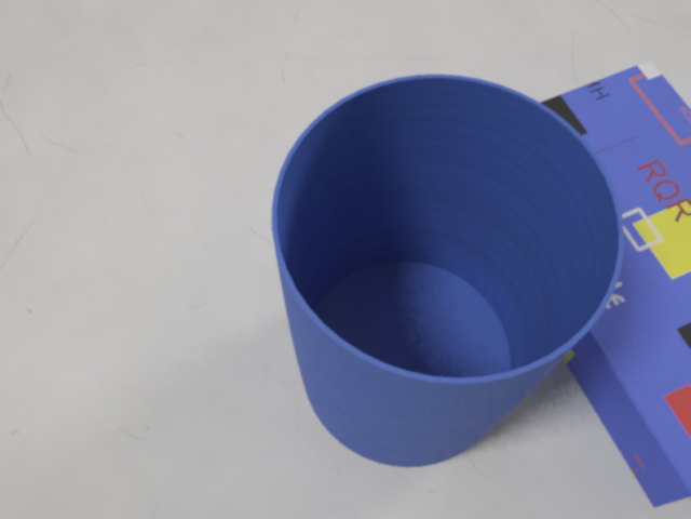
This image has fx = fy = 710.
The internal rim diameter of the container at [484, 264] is 93mm.
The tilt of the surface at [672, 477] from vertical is 0 degrees.
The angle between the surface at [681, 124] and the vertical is 90 degrees.
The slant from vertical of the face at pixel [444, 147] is 0 degrees.
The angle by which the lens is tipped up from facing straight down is 26 degrees.
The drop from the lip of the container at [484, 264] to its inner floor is 123mm.
